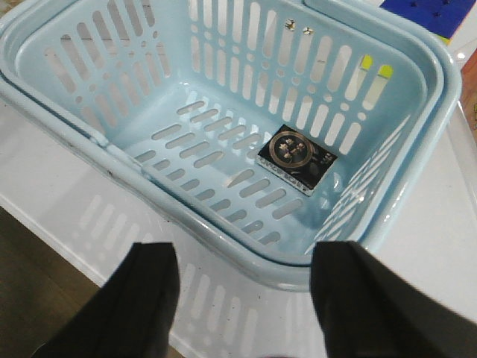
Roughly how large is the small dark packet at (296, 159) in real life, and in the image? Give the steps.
Real span ~ 7.1 cm
Opposite edges: (269, 141), (322, 176)
Span in the image = sqrt((322 - 269)**2 + (176 - 141)**2) = 64 px
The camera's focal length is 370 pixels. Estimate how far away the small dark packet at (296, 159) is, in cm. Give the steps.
Depth = focal length * real span / span in the image = 370 * 7.1 / 64 = 41.0 cm
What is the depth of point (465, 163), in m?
0.44
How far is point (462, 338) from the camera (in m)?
0.07
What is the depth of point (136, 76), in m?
0.42
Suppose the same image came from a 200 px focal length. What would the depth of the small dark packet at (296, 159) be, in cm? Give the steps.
Depth = focal length * real span / span in the image = 200 * 7.1 / 64 = 22.2 cm
